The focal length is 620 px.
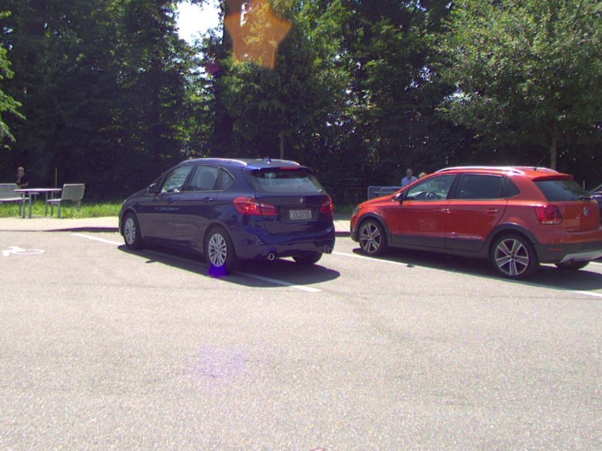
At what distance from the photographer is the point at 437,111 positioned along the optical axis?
24.3 meters

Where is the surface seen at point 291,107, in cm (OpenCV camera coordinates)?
(-29, -329, 1779)

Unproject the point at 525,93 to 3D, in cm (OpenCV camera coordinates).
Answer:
(632, -365, 1845)

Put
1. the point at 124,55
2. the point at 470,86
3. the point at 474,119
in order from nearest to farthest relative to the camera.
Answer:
the point at 474,119, the point at 470,86, the point at 124,55

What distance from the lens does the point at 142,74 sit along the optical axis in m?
27.1

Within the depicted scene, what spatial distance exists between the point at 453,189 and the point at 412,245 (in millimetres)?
1069

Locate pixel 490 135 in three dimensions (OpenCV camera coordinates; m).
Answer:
(5.72, -2.68, 19.75)

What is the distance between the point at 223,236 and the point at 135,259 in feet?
5.62

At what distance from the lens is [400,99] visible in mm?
24880

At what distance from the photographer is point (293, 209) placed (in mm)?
8445

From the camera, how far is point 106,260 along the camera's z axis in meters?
9.04

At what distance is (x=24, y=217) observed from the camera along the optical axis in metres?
15.5

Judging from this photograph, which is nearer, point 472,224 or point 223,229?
point 223,229

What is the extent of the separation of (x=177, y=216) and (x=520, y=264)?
4818 millimetres

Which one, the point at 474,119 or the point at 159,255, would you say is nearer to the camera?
the point at 159,255

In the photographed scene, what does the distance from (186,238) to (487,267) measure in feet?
14.4

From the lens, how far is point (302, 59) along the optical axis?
59.4 feet

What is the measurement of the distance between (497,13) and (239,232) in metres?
17.2

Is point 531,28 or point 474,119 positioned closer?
point 531,28

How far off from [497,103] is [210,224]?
1281 centimetres

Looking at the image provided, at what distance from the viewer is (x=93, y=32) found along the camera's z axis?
27731mm

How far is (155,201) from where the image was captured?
9815 mm

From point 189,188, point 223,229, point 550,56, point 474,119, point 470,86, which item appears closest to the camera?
point 223,229
